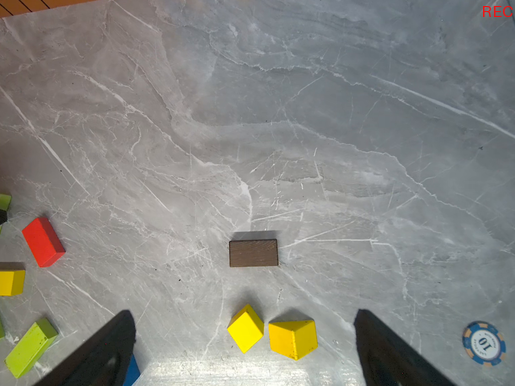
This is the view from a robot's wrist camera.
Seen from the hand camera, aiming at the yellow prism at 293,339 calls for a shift down.
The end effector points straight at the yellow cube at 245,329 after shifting 0.00 m to the right and 0.15 m down.
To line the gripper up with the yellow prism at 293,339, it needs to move 0.06 m to the right.
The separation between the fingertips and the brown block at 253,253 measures 0.18 m.
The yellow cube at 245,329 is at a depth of 0.25 m.
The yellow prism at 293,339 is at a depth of 0.24 m.
